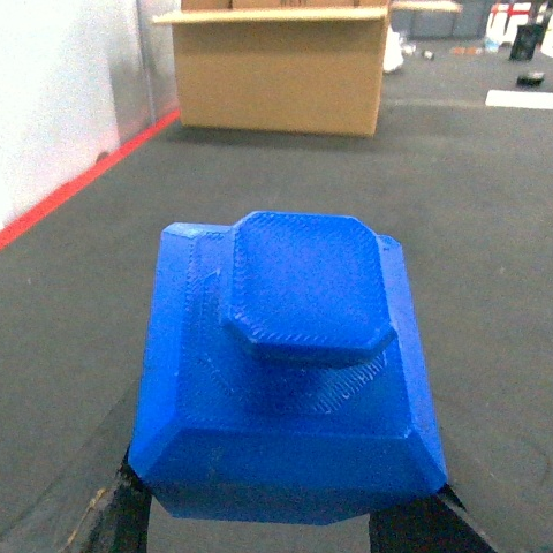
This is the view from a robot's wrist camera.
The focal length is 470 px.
What width must the gripper clear to close on the blue bin at pixel column 286, row 403?
4.3 cm
Estimate how far from the lens the blue bin at pixel column 286, row 403 is.
6.5 cm
